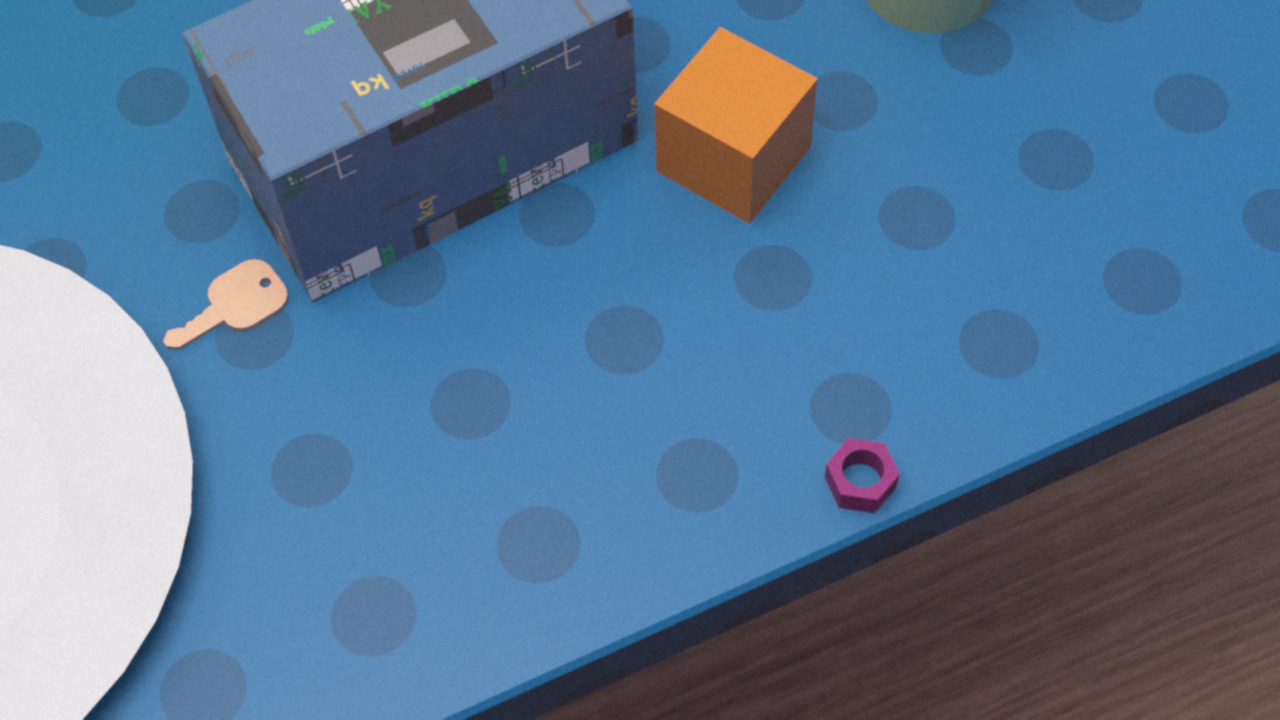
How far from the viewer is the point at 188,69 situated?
66.2 cm

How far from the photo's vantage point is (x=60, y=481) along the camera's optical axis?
1.902 ft

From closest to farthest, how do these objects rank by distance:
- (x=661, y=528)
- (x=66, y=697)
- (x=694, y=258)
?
(x=66, y=697)
(x=661, y=528)
(x=694, y=258)

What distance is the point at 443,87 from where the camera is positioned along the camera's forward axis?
567 mm

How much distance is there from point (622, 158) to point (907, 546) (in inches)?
6.39

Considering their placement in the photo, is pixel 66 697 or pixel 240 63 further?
pixel 240 63

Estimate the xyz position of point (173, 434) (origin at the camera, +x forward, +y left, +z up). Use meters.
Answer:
(0.576, 0.143, -0.023)

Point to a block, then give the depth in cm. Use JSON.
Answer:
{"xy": [734, 124], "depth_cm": 59.9}

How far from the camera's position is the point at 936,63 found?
0.656 metres

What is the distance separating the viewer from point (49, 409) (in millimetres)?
590

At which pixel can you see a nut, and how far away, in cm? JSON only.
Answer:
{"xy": [867, 457], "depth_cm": 57.6}

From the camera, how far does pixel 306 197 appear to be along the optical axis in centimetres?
56.8

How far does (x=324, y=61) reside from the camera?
1.878 feet

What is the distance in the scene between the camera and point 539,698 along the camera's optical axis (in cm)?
56.0

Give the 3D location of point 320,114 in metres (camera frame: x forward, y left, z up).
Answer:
(0.563, 0.095, 0.073)

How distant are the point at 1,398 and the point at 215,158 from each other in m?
0.110

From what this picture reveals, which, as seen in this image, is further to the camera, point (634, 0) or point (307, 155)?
point (634, 0)

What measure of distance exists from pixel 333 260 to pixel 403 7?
0.273 feet

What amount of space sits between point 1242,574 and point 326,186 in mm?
834
